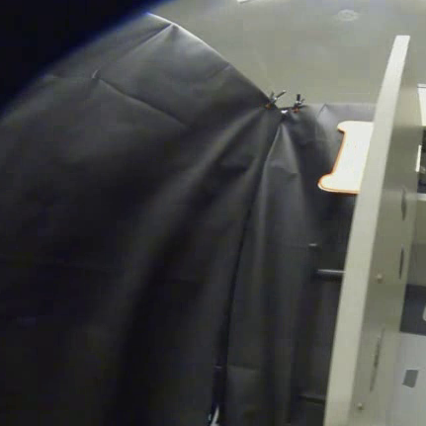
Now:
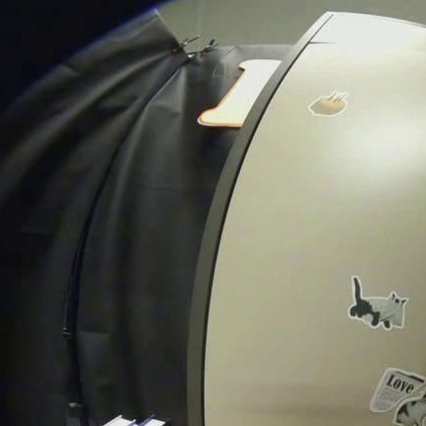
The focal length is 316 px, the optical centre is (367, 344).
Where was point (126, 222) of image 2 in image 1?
[268, 276]
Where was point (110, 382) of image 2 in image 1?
[253, 409]
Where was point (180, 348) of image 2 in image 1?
[321, 383]
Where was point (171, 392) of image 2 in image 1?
[309, 420]
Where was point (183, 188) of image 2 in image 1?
[317, 248]
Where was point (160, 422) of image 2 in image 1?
out of view
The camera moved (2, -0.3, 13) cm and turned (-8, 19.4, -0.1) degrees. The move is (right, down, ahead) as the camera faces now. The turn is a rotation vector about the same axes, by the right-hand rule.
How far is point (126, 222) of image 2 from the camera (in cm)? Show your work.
In image 1: (268, 276)
Lens distortion: too large to triangulate
Estimated depth ~ 46.8 cm
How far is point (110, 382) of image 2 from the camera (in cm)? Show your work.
In image 1: (253, 409)
Lens distortion: too large to triangulate
Estimated depth ~ 50.5 cm
